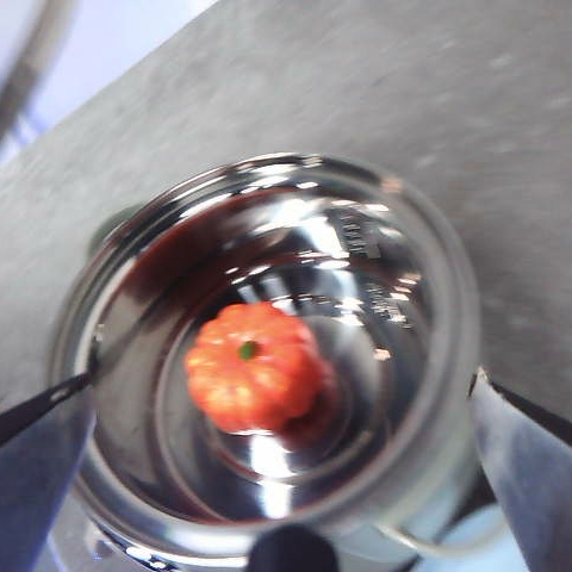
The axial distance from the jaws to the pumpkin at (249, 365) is 15.0 centimetres.
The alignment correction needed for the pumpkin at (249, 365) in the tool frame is 1.9 centimetres left and 7.9 centimetres down.
